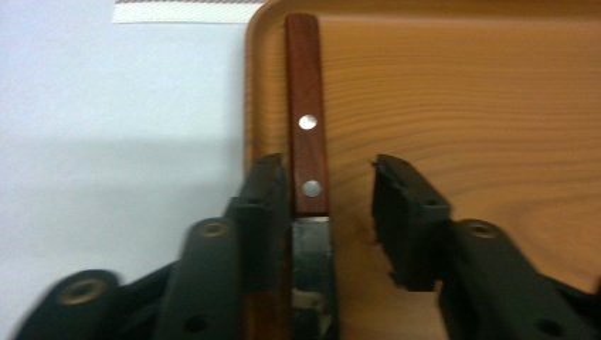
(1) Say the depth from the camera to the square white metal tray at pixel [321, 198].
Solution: Square white metal tray not visible.
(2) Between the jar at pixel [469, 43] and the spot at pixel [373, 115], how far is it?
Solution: Not in view.
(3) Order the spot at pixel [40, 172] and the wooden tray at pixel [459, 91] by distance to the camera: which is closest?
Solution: The spot at pixel [40, 172].
